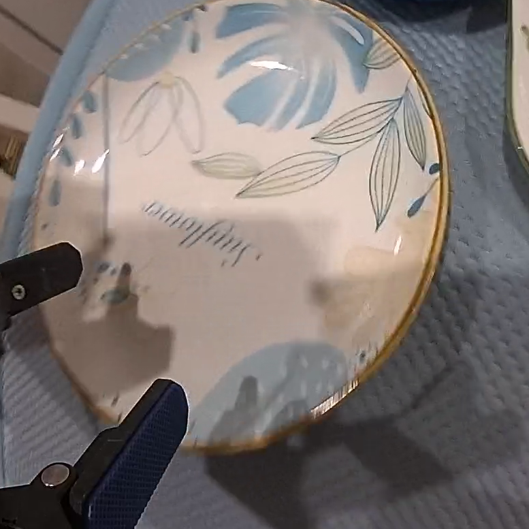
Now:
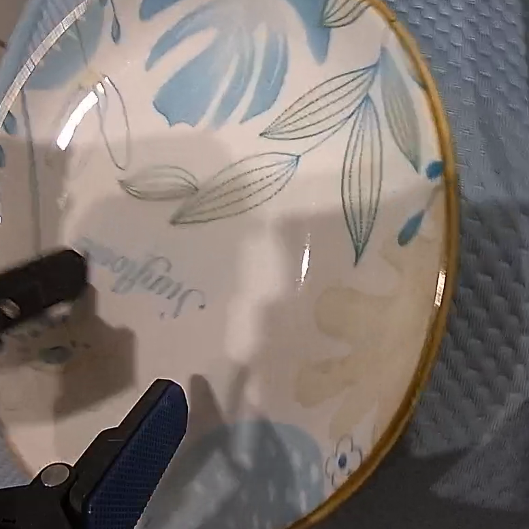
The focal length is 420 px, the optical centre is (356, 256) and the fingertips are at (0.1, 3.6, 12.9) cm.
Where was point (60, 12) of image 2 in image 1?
[132, 17]
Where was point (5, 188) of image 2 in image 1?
[79, 156]
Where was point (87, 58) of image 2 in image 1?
[166, 60]
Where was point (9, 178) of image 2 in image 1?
[84, 148]
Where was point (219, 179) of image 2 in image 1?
[278, 167]
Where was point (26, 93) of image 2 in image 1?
[108, 81]
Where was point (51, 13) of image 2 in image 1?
[120, 16]
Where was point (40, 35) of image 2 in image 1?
[112, 34]
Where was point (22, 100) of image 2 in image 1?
[104, 86]
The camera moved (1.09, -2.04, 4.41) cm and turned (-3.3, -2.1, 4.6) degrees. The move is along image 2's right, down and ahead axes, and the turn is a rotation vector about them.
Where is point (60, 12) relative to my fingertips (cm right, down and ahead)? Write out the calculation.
In image 1: (132, 17)
Lens distortion: too large to triangulate
Estimated depth ≈ 14.2 cm
Right of the camera ≈ -14.7 cm
Down from the camera ≈ -12.1 cm
From the fingertips = (right, down, depth) − fingertips = (-14.7, -12.1, 14.2) − (0.1, 3.6, 12.9) = (-14.8, -15.7, 1.3) cm
Between the fingers? no
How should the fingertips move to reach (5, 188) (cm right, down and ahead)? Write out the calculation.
In image 1: (79, 156)
Lens distortion: too large to triangulate
Estimated depth ≈ 13.6 cm
Right of the camera ≈ -15.7 cm
Down from the camera ≈ -3.0 cm
From the fingertips = (right, down, depth) − fingertips = (-15.7, -3.0, 13.6) − (0.1, 3.6, 12.9) = (-15.8, -6.6, 0.7) cm
Between the fingers? no
